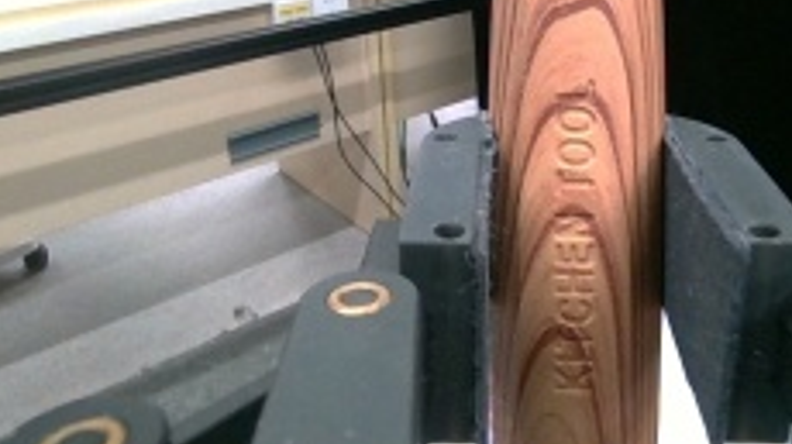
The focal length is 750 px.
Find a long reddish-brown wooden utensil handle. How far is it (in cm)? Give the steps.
Location: (573, 191)
Edge pixels: (497, 137), (662, 137)
Size in the image = 662 − 497 = 165 px
True size ≈ 2.2 cm
Distance = focal length × true size / size in the image = 750 × 2.2 / 165 = 10.0 cm
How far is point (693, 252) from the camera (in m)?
0.088
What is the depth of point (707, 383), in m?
0.085
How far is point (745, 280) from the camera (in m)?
0.076
